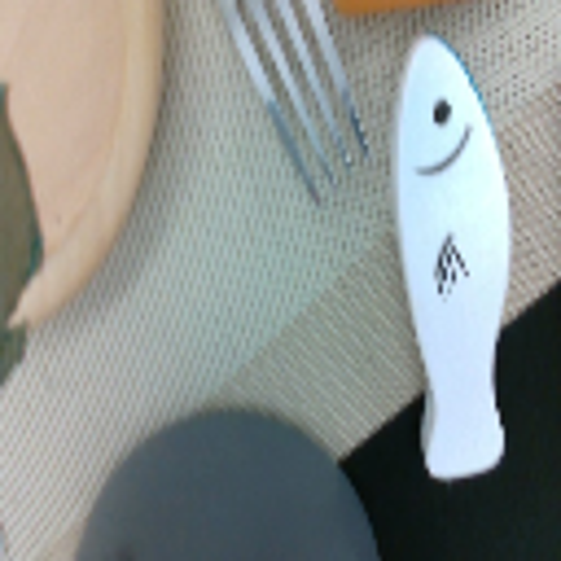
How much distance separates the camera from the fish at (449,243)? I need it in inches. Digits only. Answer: 6.4
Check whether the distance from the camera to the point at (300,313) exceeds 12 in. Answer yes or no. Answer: no
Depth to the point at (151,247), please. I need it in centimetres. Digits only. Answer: 17.0
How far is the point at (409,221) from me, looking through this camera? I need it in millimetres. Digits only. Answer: 159
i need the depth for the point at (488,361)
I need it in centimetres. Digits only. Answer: 17.5
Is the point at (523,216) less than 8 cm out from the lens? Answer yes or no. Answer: no
